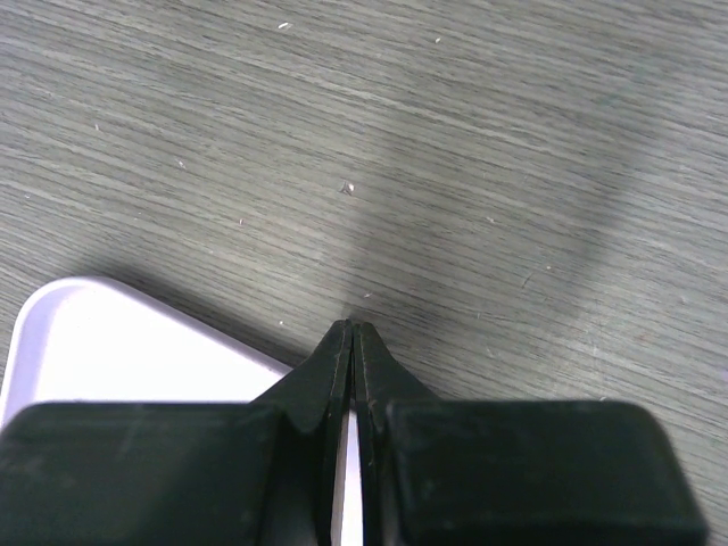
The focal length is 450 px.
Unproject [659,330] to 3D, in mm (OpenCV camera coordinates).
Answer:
(89, 15, 131)

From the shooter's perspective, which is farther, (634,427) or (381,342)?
(381,342)

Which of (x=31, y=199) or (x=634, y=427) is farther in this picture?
(x=31, y=199)

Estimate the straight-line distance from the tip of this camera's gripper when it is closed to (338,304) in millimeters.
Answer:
10

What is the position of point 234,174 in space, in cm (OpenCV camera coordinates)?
(-4.2, -3.5, 15.1)

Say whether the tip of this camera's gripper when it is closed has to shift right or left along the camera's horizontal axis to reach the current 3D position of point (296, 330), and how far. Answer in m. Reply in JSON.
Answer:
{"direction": "left", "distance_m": 0.019}

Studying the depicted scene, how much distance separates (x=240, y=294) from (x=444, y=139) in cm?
8.6

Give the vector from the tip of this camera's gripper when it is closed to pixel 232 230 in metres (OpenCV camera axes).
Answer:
(-0.041, -0.034, 0.006)

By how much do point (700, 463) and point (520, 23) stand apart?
14.1 cm

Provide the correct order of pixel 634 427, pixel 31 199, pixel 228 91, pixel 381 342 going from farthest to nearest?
pixel 31 199 > pixel 228 91 > pixel 381 342 > pixel 634 427

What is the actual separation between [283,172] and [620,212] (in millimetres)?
103

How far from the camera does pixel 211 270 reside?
160 mm

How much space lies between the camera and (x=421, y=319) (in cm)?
14.6

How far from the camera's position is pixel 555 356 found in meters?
0.139

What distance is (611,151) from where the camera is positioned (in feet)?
0.410

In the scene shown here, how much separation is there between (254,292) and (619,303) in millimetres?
117

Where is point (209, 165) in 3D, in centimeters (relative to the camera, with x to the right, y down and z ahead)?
(-5.1, -3.9, 15.2)

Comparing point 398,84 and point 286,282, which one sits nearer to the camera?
point 398,84

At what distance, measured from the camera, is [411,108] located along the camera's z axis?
0.441ft

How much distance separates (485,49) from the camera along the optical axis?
0.417 feet

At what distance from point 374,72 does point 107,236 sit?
0.114 metres

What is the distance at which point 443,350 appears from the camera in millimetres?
147

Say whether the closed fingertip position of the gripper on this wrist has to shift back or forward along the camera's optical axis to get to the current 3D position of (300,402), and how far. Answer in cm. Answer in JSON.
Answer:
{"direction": "back", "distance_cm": 6.9}

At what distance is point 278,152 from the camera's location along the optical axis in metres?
0.146

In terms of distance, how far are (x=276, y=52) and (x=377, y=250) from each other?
7.0 cm

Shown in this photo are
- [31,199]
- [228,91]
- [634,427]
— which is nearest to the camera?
[634,427]

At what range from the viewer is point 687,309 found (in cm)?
12.8
